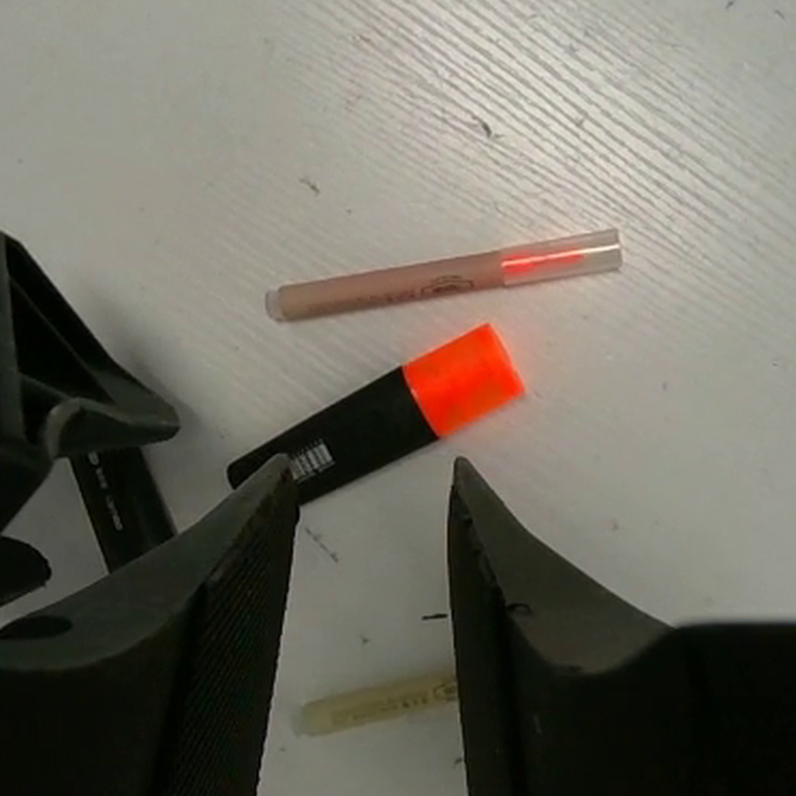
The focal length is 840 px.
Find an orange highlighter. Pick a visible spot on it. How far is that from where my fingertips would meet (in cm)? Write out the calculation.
Where the fingertips would meet: at (369, 476), depth ≈ 14.9 cm
Orange highlighter: at (384, 418), depth ≈ 27.7 cm
Forward = object depth - fingertip depth = 27.7 - 14.9 = 12.8 cm
Right of the fingertips ≈ -0.1 cm
Down from the fingertips ≈ -0.5 cm
Distance = sqrt(forward^2 + right^2 + down^2) = sqrt(12.8^2 + (-0.1)^2 + (-0.5)^2) = 12.8 cm
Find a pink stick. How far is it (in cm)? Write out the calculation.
Location: (448, 274)
Edges: (266, 308), (620, 249)
Apparent size = sqrt((620 - 266)^2 + (308 - 249)^2) = 359 px
True size ≈ 12.0 cm
Distance = focal length * true size / apparent size = 840 * 12.0 / 359 = 28.1 cm
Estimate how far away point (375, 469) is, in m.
0.285
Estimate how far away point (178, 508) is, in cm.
30.7
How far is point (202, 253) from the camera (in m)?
0.295
